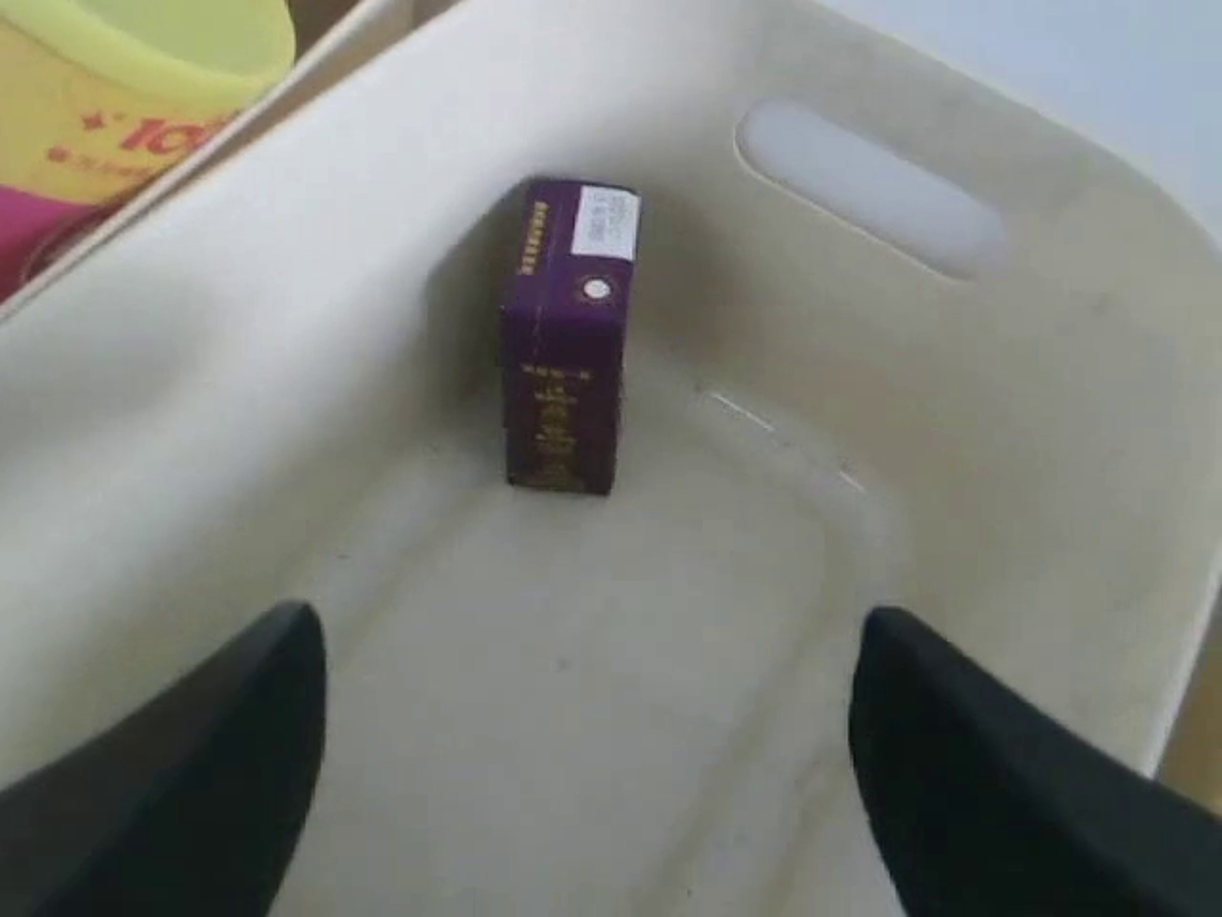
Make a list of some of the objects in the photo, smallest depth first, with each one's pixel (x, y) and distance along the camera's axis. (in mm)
yellow and pink container: [100, 98], 147 mm
white plastic bin: [277, 383], 208 mm
purple box: [564, 318], 219 mm

